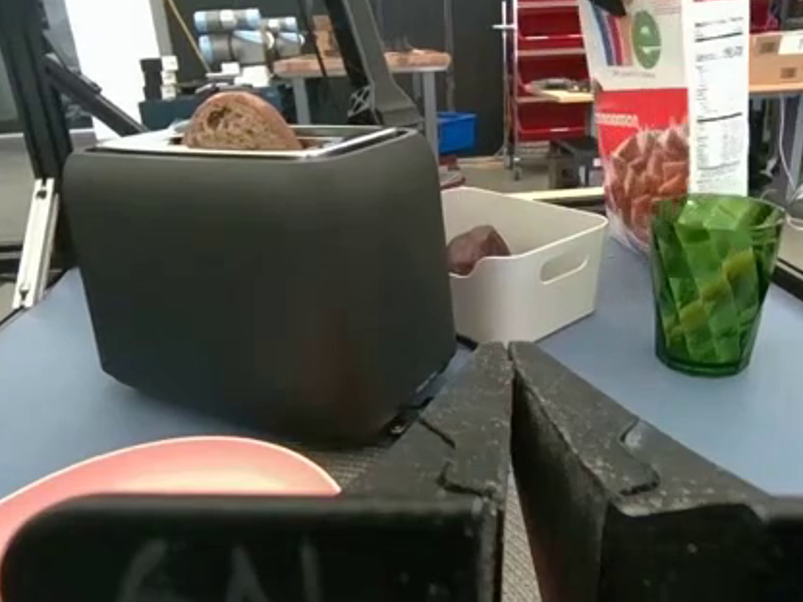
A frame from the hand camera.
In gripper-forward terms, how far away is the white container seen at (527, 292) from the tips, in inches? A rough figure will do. approximately 13 in
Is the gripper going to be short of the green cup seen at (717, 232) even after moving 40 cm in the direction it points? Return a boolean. false
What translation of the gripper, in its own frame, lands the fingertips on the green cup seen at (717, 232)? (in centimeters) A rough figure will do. right by 16 cm; down by 7 cm; forward by 27 cm
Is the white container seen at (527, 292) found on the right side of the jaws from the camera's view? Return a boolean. true
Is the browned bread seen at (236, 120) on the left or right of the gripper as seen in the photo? left
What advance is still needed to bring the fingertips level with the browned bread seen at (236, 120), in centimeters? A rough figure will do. approximately 26 cm
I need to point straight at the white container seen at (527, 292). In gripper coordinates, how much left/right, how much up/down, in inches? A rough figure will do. right by 2 in; down by 5 in
